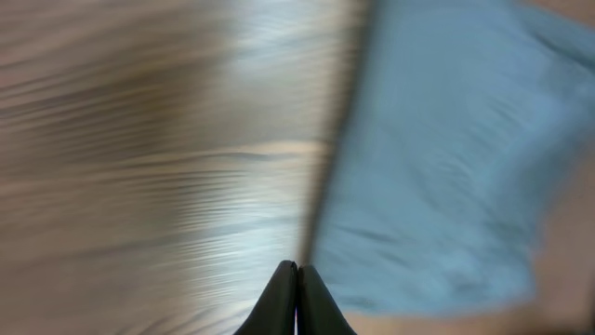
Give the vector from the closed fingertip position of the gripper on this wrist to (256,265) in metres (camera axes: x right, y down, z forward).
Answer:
(-0.041, 0.061, 0.198)

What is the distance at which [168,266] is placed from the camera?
27.1 centimetres

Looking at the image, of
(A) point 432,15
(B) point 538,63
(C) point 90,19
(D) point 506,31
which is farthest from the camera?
(B) point 538,63

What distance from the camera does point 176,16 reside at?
0.660 ft

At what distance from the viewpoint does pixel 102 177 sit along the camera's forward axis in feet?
0.751

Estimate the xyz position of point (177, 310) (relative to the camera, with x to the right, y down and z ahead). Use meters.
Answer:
(-0.119, 0.138, 0.291)

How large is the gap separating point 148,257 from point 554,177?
43.9 cm

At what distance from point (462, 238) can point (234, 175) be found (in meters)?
0.270

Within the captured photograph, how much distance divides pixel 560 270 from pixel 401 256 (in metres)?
0.267

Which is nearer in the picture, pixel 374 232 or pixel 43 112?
pixel 43 112

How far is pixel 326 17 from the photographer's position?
223mm

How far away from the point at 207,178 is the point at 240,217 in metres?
0.047

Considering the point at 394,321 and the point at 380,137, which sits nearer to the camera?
the point at 380,137

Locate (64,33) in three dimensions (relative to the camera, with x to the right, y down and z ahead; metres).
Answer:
(-0.150, -0.086, 0.191)

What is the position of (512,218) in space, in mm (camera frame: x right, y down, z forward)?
(252, 59, 353)

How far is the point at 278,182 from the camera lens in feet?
0.870

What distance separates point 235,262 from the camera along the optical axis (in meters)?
0.286

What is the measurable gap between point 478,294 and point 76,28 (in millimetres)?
498

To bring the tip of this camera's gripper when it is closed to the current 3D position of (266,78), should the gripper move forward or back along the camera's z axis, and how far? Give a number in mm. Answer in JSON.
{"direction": "forward", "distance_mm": 135}

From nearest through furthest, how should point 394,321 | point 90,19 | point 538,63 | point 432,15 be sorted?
1. point 90,19
2. point 432,15
3. point 538,63
4. point 394,321

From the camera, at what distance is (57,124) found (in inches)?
8.20

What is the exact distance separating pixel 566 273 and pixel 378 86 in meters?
0.414

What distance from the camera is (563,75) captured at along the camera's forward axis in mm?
294

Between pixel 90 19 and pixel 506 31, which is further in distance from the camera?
pixel 506 31

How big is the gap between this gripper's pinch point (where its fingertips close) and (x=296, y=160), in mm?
171

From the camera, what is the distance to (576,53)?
28.7cm

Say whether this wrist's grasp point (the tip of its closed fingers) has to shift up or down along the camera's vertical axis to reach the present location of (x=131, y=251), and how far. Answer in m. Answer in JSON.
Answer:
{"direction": "down", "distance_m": 0.038}
